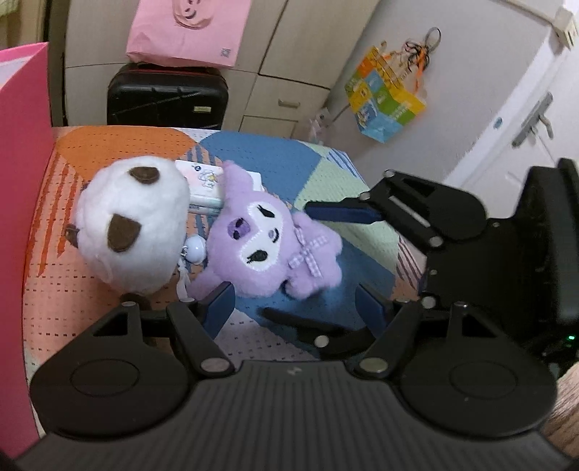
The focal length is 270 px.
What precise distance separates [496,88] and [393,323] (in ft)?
2.330

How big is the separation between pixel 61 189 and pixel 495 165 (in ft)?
3.078

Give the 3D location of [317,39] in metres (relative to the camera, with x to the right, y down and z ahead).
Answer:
(0.092, -0.674, 0.820)

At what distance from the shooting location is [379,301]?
0.115 m

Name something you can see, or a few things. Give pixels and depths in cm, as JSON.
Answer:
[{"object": "purple plush", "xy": [269, 246], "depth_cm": 17.1}, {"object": "tissue pack", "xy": [203, 188], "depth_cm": 20.0}, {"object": "pink tote bag", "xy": [188, 33], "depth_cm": 54.2}, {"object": "small white charm", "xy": [194, 251], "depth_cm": 17.1}, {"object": "patterned bed cover", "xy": [108, 148], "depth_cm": 21.1}]

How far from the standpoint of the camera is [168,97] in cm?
59.2

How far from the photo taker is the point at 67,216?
15.4 cm

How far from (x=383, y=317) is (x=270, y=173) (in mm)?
203

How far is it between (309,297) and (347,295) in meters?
0.035

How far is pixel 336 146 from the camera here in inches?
40.99

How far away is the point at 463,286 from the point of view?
0.421 ft

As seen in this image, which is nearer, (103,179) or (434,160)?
(103,179)

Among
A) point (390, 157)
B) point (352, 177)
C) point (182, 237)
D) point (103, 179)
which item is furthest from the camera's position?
point (390, 157)

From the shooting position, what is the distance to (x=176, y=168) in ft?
0.491

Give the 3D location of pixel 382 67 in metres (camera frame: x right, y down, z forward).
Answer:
(0.268, -0.462, 0.674)

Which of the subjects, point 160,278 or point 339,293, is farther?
point 339,293

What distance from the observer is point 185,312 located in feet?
0.293

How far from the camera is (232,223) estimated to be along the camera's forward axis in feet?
0.567
